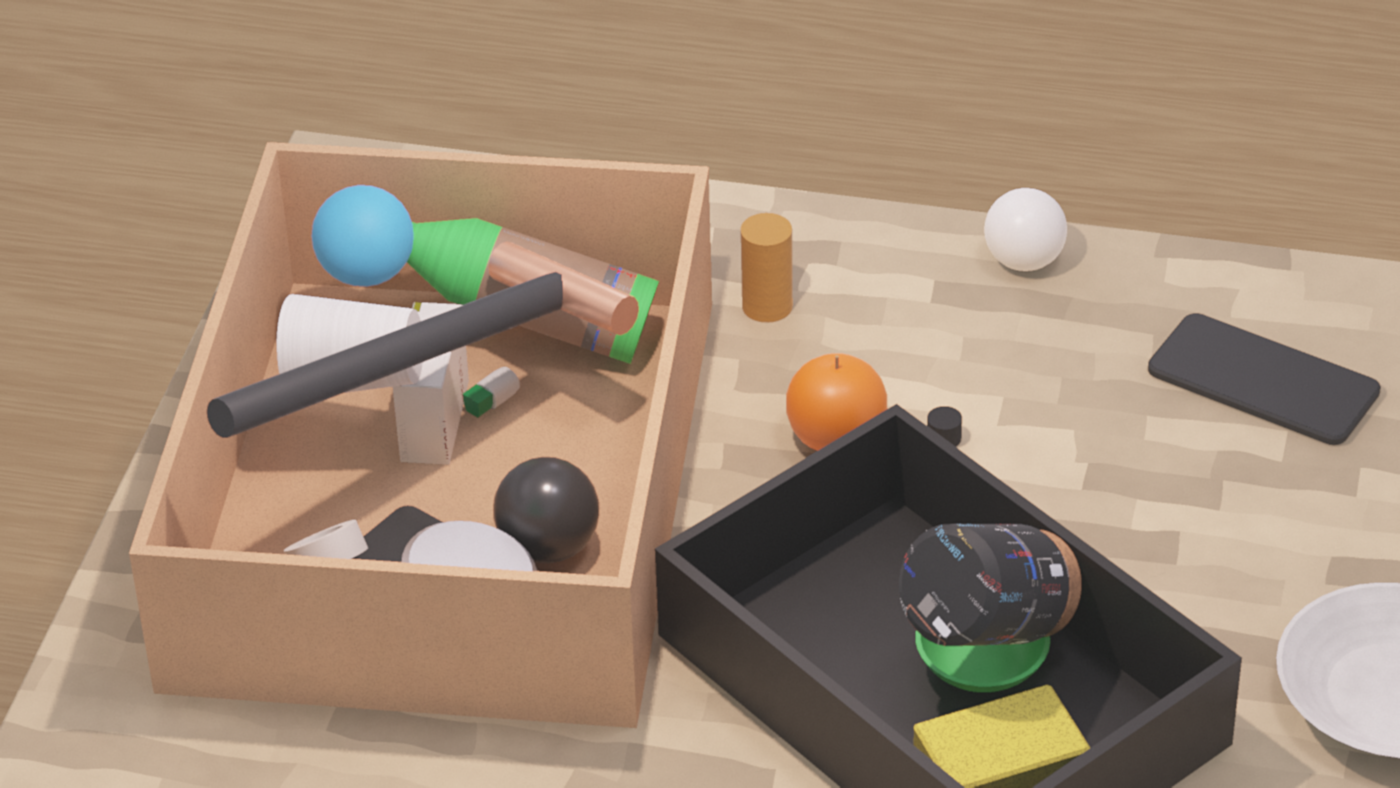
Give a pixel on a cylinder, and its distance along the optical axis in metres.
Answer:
(766, 267), 2.458 metres

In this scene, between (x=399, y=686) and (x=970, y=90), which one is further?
(x=970, y=90)

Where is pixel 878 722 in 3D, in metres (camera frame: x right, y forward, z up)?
(0.103, 2.107, -0.190)

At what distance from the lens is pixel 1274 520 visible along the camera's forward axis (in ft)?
7.658

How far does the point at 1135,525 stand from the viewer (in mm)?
2334

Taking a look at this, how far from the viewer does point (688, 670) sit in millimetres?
2246

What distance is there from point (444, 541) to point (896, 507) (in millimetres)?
301

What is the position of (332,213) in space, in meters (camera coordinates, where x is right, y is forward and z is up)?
(-0.239, 2.373, 0.118)

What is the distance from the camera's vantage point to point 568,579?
213.7 centimetres

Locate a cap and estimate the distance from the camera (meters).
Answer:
(946, 423), 2.383 meters

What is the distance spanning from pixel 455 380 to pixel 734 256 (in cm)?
25.5

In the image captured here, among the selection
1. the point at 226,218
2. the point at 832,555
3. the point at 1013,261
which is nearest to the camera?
the point at 832,555

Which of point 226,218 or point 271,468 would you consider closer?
point 271,468

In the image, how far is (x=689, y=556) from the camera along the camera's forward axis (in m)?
2.235

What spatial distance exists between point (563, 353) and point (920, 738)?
17.54 inches

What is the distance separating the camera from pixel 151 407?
3542 millimetres

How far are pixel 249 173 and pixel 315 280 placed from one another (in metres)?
1.315

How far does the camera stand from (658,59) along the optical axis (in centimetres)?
394.9

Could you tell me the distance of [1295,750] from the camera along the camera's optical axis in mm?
2185
